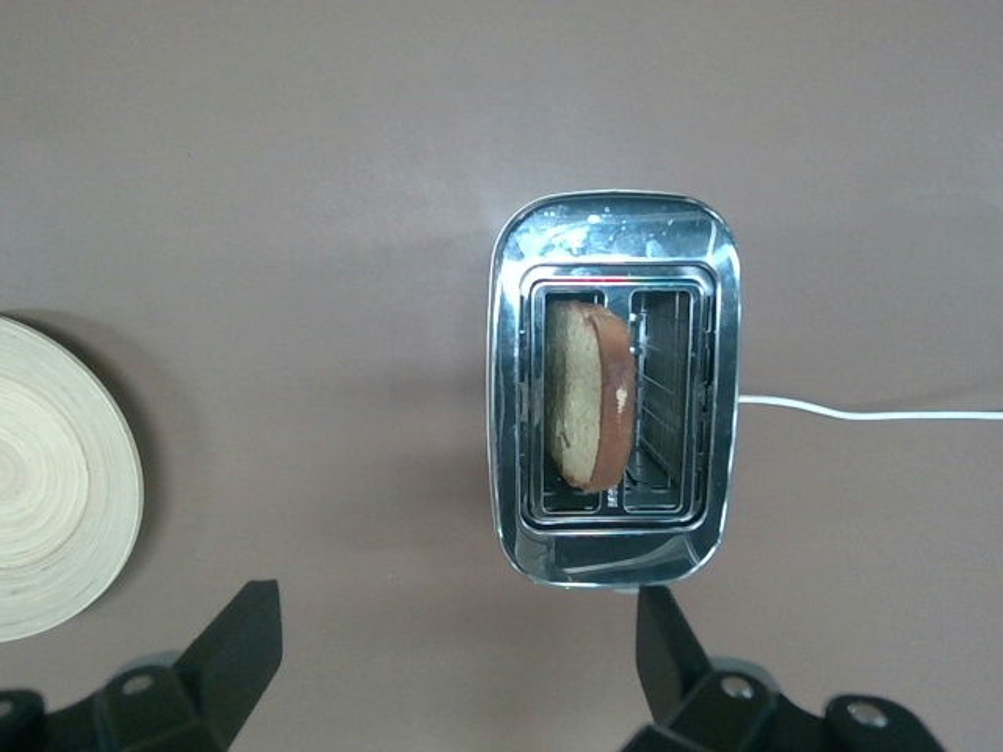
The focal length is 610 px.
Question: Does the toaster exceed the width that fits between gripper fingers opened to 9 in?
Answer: No

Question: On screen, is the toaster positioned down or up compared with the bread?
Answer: Up

